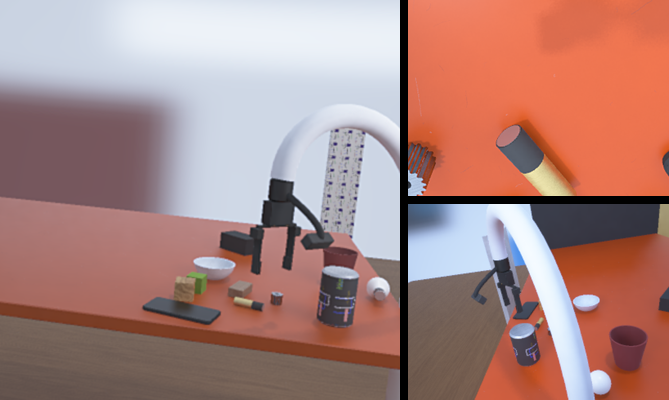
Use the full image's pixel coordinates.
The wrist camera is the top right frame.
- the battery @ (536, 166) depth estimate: 23.1 centimetres
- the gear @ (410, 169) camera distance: 23.2 centimetres
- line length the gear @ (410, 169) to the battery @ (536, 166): 7.3 centimetres
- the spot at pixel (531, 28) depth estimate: 19.9 centimetres
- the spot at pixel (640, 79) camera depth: 21.2 centimetres
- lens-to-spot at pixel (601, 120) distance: 22.9 centimetres
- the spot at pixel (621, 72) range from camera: 21.0 centimetres
